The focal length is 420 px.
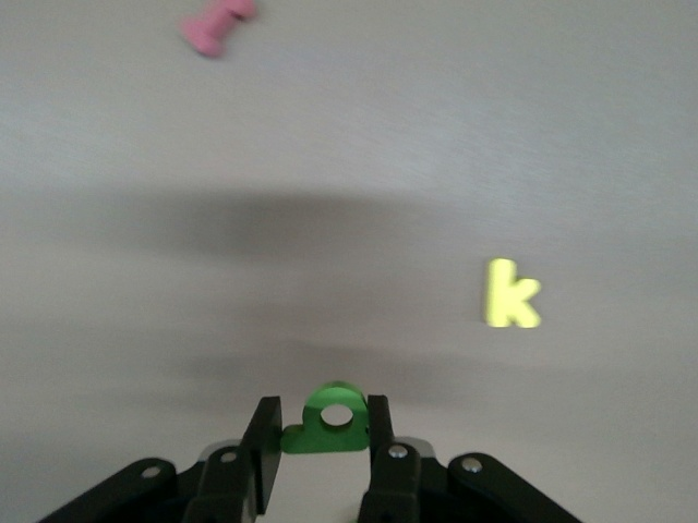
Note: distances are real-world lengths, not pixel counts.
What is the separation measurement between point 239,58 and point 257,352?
0.465 ft

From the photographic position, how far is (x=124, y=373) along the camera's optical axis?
22.0cm

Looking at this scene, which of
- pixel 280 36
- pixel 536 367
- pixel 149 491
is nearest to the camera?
pixel 149 491

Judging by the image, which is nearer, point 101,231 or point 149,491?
point 149,491

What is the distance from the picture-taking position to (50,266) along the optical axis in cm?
21.2

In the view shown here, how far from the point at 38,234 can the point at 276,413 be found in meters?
0.16

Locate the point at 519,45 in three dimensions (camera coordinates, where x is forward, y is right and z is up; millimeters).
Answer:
(187, 75, 98)

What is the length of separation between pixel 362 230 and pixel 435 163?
0.05 meters

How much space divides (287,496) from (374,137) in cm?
19.4

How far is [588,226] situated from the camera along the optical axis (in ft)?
0.65

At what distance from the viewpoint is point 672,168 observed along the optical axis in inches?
7.62

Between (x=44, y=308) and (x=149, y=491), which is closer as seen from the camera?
(x=149, y=491)

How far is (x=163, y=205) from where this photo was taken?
205mm

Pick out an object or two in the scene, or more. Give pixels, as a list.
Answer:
- small green letter (328, 418)

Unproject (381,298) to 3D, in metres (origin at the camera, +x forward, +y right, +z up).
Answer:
(0.209, 0.015, -0.017)

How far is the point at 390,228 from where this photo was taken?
0.20 meters

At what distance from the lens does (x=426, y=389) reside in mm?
216

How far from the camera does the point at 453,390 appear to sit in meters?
0.21
